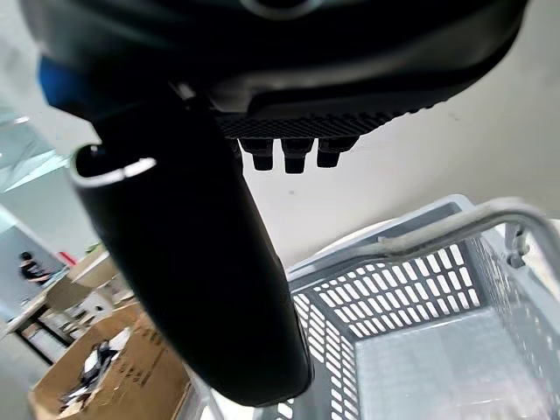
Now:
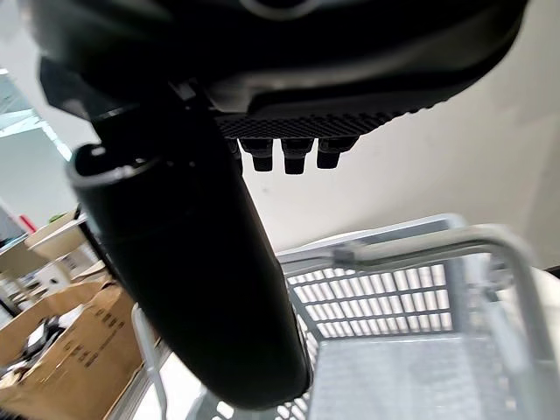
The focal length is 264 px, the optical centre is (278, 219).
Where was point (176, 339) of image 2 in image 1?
on the gripper
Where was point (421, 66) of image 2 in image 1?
on the gripper
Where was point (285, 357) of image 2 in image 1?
on the gripper
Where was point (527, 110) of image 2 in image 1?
out of view
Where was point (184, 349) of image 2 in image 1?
on the gripper
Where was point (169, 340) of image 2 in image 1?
on the gripper
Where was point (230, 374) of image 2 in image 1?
on the gripper
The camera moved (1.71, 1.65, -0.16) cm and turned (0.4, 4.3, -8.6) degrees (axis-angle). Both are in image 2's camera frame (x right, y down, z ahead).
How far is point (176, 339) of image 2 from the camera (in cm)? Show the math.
Same point in image 1: it moves with the camera, so can't triangulate
Depth by eye ≈ 7.0 cm
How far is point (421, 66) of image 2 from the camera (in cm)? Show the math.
Same point in image 1: it moves with the camera, so can't triangulate
Depth by eye ≈ 5.1 cm
